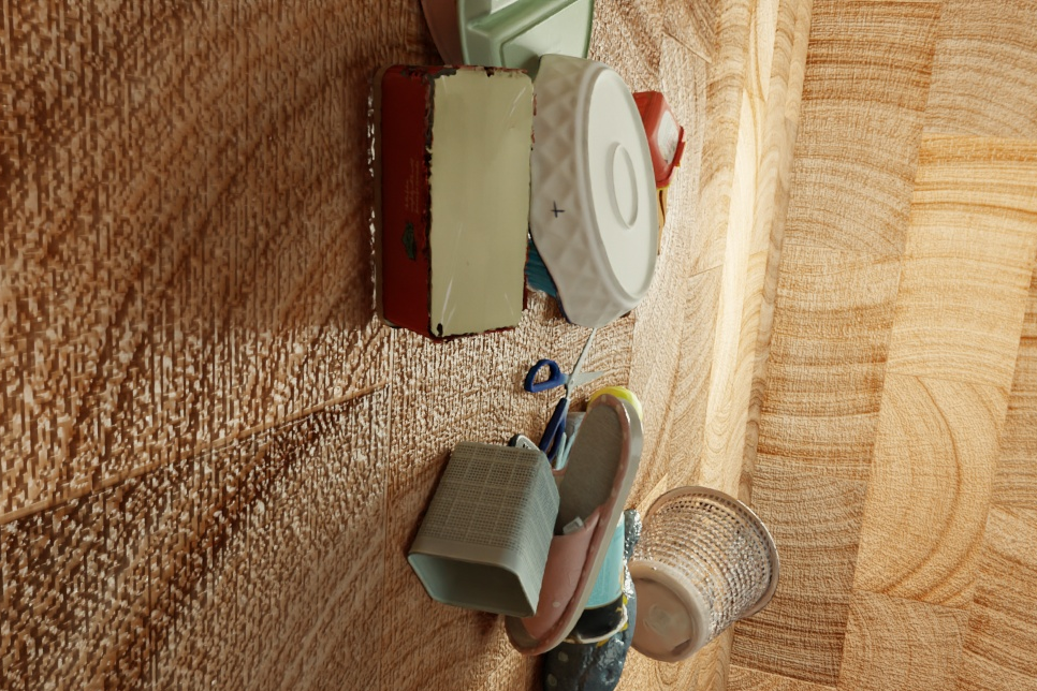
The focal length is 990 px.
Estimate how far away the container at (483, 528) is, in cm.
78.4
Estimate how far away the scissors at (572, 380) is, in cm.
100.1
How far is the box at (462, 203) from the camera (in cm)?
62.4
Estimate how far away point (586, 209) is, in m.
0.71
